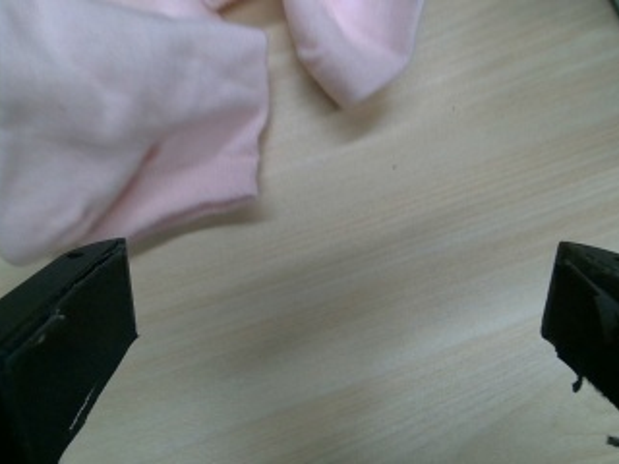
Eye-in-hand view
How far away from the viewer does the crumpled pale pink cloth socks at <130, 124> sit? Tell me briefly. Answer: Roughly 0.124 m from the viewpoint.
Compute the depth of point <343, 327> in camera coordinates. Tell me briefly. Answer: Roughly 0.147 m from the viewpoint.
Of point <134, 33> and point <474, 231>, which is a longer way from the camera? Answer in a sentence. Answer: Point <474, 231> is further away.
How far off is point <219, 80> from whoever took this picture? Answer in a sentence. Answer: It's 0.136 m away.
What's the depth to point <490, 167>? Tell me briefly. Answer: Close to 0.159 m.
What's the depth to point <192, 389>? Tell me briefly. Answer: Around 0.140 m.
Point <312, 217>: less than 0.4 m from camera? Answer yes or no. Answer: yes
Length of the straight line joining the crumpled pale pink cloth socks at <130, 124> and point <343, 327>? Tell me briefly. Answer: About 0.096 m.
